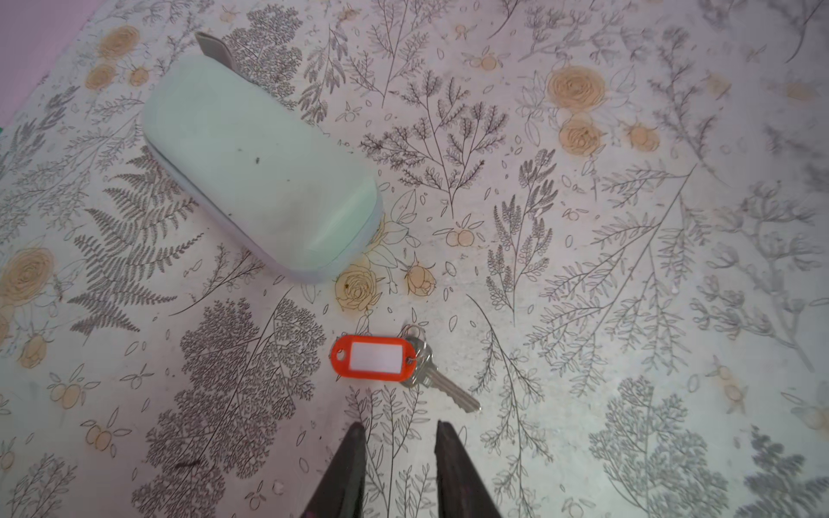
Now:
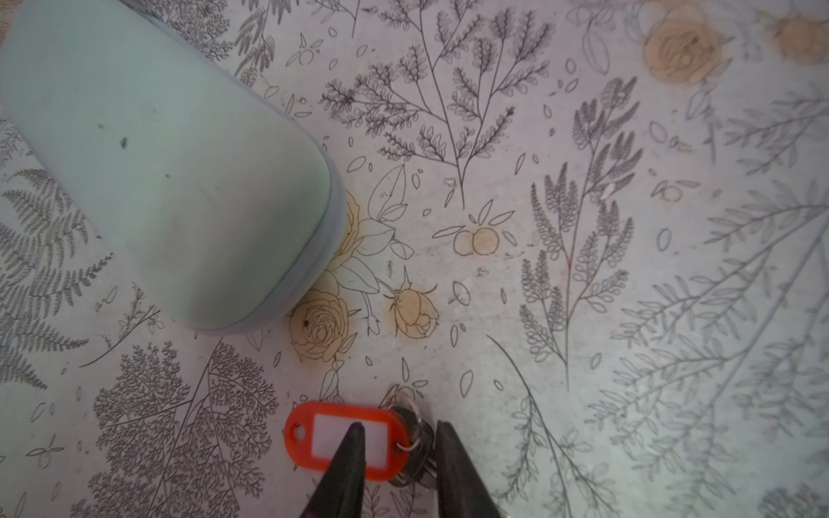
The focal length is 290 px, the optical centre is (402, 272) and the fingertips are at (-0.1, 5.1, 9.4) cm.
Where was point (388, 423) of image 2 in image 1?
[403, 345]
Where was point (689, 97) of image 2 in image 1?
[583, 163]
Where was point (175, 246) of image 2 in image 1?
[293, 219]
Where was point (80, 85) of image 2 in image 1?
[221, 123]
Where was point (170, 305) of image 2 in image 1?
[283, 254]
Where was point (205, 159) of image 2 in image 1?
[310, 173]
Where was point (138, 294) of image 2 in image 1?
[220, 264]
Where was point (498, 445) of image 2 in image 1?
[472, 360]
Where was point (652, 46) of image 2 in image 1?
[563, 133]
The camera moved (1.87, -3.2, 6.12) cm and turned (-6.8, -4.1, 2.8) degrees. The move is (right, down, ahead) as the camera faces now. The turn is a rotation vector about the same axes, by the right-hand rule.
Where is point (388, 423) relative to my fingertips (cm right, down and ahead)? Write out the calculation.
Same point in image 1: (403, 345)
Lens distortion: small
Without the rotation = (403, 345) rotated by (6.8, 4.1, -2.8) degrees = (426, 309)
Parallax in y = 309 - 423 = -114 px
Pixels from centre = 309 - 272 = 37 px
Depth = (focal length * move down - pixels from centre * move ahead) / parallax = (290 * (-3.2) - 37 * 6.12) / (-114) = (-928 - 226.44) / (-114) = -1154.44 / (-114) = 10.1 cm
Right of the camera: about -0.5 cm
Down from the camera: about 4.9 cm
From the fingertips = (right, down, depth) - fingertips = (-0.5, 4.9, 10.1) - (-0.1, 5.1, 9.4) = (-0.4, -0.2, 0.7) cm
Would closing now pinch that exact spot? maybe
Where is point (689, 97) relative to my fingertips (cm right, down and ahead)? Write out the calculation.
Same point in image 1: (583, 163)
Lens distortion: small
Without the rotation = (583, 163) rotated by (6.8, 4.1, -2.8) degrees = (618, 104)
Parallax in x = 618 - 689 = -71 px
Pixels from centre = 618 - 402 = 216 px
Depth = (focal length * move right - pixels from centre * move ahead) / parallax = (290 * 1.87 - 216 * 6.12) / (-71) = (542.3 - 1321.92) / (-71) = -779.62 / (-71) = 11.0 cm
Right of the camera: about 10.9 cm
Down from the camera: about -6.2 cm
From the fingertips = (right, down, depth) - fingertips = (10.9, -6.2, 11.0) - (-0.1, 5.1, 9.4) = (11.0, -11.3, 1.6) cm
Would closing now pinch that exact spot? no
